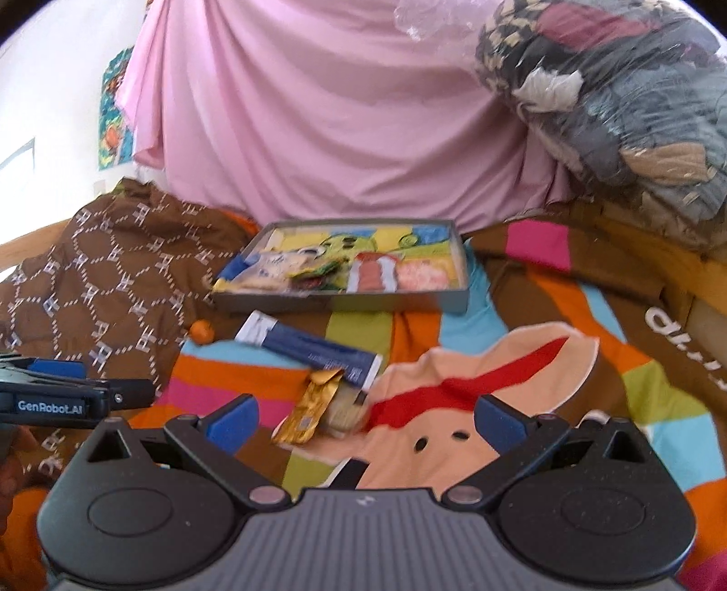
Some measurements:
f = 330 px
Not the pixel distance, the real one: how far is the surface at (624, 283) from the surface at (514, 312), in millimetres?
It comes to 160 millimetres.
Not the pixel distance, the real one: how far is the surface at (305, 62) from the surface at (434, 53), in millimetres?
It comes to 260 millimetres.
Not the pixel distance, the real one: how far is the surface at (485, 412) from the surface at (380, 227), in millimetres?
It comes to 544 millimetres.
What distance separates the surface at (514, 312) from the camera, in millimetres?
Roughly 367 millimetres from the viewpoint.
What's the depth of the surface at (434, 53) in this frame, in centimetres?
It's roughly 51.0 centimetres from the lens.
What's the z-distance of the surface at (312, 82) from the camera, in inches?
I'd estimate 21.9 inches.
